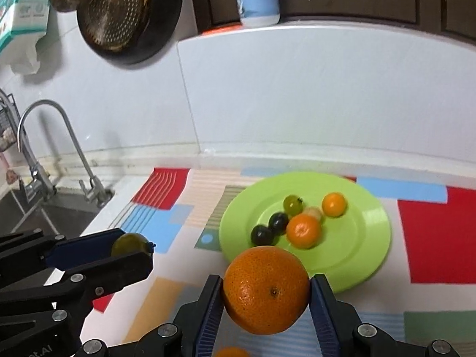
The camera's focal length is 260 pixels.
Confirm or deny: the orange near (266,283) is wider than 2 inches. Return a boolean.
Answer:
False
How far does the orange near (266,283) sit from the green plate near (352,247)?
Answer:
8.7 inches.
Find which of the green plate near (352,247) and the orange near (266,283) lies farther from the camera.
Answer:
The green plate.
